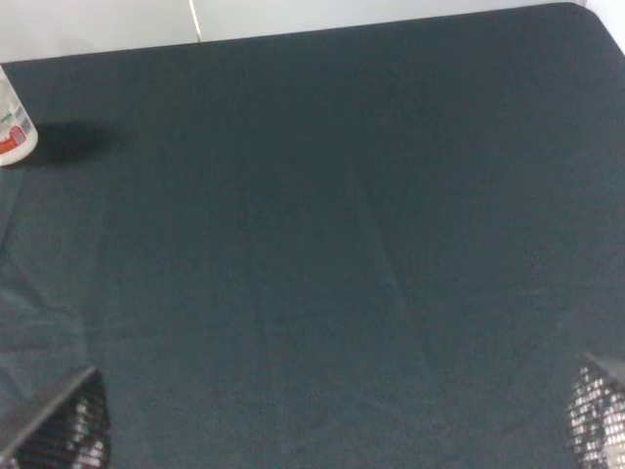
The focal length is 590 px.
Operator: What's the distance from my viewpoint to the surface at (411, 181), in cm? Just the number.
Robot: 50.8
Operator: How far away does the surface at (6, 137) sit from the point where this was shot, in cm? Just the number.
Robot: 52.0
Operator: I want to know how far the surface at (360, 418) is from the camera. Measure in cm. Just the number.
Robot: 37.7
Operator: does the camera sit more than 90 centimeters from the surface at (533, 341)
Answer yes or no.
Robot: No.
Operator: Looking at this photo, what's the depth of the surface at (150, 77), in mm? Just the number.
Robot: 616
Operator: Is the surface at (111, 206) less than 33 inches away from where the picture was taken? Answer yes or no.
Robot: Yes.
